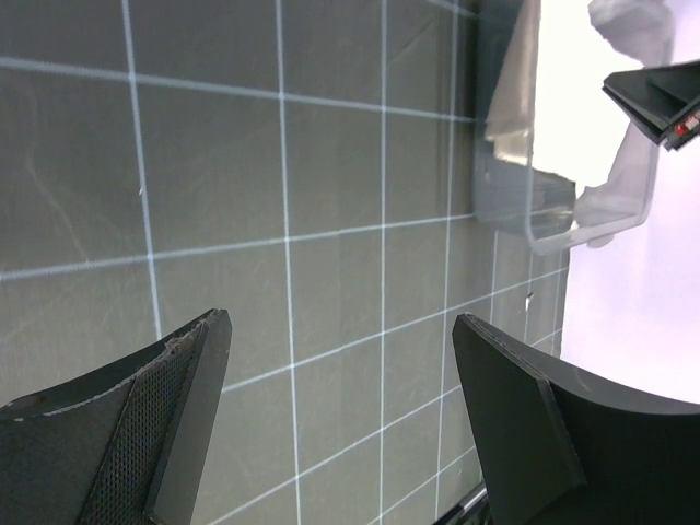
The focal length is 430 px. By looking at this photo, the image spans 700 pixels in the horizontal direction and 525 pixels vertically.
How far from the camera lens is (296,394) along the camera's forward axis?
0.372m

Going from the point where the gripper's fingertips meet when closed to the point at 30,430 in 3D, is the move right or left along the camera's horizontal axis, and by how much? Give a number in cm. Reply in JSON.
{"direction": "left", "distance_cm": 3.7}

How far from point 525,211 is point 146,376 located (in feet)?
1.331

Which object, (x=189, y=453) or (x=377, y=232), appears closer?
(x=189, y=453)

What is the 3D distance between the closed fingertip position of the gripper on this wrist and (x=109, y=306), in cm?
18.5

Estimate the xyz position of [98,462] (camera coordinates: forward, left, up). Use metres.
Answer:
(0.069, 0.041, -0.032)

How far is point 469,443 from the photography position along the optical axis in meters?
0.589

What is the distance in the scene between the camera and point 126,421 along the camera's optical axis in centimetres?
7.7

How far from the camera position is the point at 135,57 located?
252 millimetres

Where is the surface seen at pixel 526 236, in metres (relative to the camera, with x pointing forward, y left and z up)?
(0.428, -0.175, 0.028)

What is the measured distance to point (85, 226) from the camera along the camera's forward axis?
248 millimetres

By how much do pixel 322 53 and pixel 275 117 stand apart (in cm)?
7.0

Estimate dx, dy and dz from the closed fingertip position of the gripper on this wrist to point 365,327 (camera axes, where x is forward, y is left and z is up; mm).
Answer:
(267, -18, -42)

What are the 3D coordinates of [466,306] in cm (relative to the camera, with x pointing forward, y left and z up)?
(53.1, -14.3, -5.2)

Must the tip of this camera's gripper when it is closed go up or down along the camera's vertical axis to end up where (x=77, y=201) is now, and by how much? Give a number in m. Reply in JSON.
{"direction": "up", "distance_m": 0.054}

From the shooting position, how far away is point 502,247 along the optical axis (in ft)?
1.861

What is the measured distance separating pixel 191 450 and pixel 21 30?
23.6 centimetres

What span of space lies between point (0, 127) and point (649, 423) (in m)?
0.286

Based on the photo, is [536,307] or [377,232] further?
[536,307]

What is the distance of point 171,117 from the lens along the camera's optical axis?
27.1 centimetres

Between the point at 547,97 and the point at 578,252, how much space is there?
0.966 ft

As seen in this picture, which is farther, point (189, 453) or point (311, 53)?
point (311, 53)

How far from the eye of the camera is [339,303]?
39.0cm

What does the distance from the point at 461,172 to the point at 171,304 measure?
33.8 centimetres

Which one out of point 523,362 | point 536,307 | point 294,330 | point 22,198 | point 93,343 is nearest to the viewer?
point 523,362

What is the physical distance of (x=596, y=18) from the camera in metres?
0.607

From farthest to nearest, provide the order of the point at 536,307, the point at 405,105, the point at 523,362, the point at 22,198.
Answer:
the point at 536,307 → the point at 405,105 → the point at 22,198 → the point at 523,362
